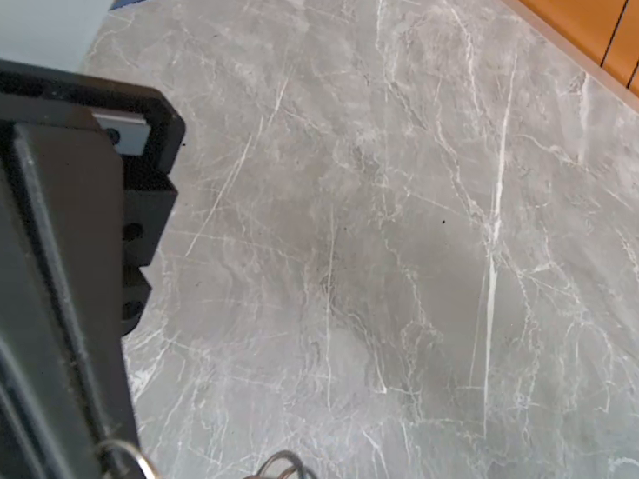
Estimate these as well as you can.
**In this image, which is closer: the spot at pixel (533, 410) or the spot at pixel (273, 242)?**
The spot at pixel (533, 410).

**Which has the lower depth value, the spot at pixel (515, 393) or the spot at pixel (330, 255)?**
The spot at pixel (515, 393).

**Let me know the depth of the spot at pixel (449, 188). A rough figure will do.**
18 in.

**Please report the distance between the lens and the spot at pixel (489, 341). A rough figure will do.**
15 in.

**Estimate the distance from the camera to the spot at pixel (44, 149). A rough figure will do.**
5 in.

**For the log: distance between the spot at pixel (449, 188) and the spot at pixel (330, 255)? A rough figure will do.**
4 in.

